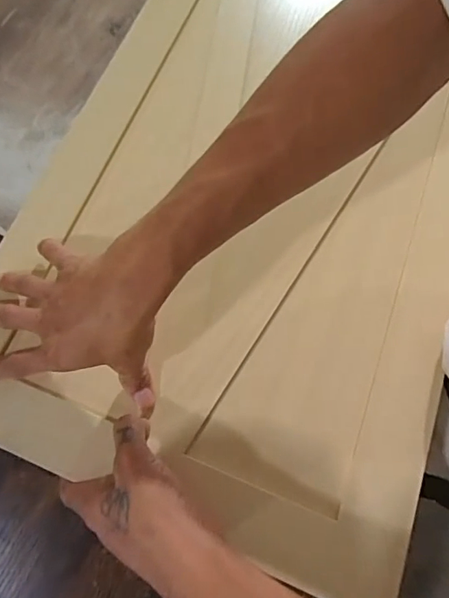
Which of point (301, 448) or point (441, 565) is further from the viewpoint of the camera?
point (441, 565)

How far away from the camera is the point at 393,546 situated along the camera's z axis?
35.2 centimetres

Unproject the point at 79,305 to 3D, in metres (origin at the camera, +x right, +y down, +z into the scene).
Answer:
(-0.092, 0.003, 0.291)

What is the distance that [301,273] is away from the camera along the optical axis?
397 millimetres

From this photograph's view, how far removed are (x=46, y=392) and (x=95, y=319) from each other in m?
0.12

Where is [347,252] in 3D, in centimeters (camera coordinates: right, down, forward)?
(10.5, -4.3, 40.4)

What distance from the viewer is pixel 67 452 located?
0.36 m

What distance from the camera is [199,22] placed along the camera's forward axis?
464mm

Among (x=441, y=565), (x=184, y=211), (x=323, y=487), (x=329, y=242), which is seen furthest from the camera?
(x=441, y=565)

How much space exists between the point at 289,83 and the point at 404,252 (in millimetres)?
212

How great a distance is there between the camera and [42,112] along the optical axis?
0.58 meters

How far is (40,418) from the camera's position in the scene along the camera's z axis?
0.37 metres

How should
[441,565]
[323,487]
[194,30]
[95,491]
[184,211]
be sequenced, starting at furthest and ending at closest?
[441,565] > [194,30] > [323,487] > [95,491] > [184,211]

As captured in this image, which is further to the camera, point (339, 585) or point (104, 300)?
point (339, 585)

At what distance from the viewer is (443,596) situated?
1231mm

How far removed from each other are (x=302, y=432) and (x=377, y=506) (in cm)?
7.1

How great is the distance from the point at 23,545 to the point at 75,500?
6.77 inches

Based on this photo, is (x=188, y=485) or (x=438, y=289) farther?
(x=438, y=289)

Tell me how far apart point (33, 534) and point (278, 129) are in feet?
1.42

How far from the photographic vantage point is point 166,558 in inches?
10.86

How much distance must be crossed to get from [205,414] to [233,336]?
6.4 cm

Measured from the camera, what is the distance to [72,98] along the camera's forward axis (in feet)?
1.93

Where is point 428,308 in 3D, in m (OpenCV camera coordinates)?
(0.166, 0.006, 0.393)
